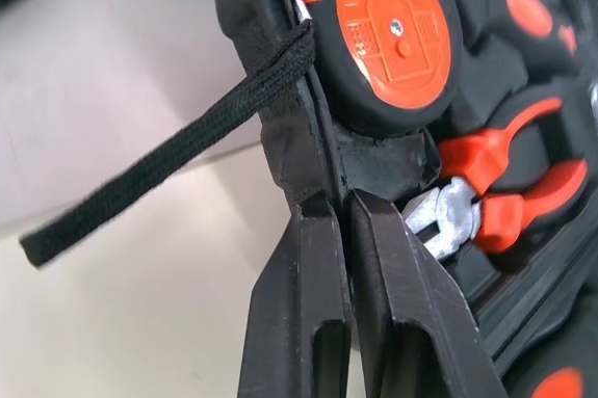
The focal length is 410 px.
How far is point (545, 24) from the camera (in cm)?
17.2
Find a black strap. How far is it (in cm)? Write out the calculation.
Position in the image: (171, 157)
Edges: (29, 261), (313, 42)
Apparent span = sqrt((313 - 29)^2 + (261 - 42)^2) = 359 px
Actual span: about 7.2 cm
Distance from the camera = focal length * actual span / apparent span = 410 * 7.2 / 359 = 8.2 cm
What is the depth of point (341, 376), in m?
0.062
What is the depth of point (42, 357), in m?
0.112
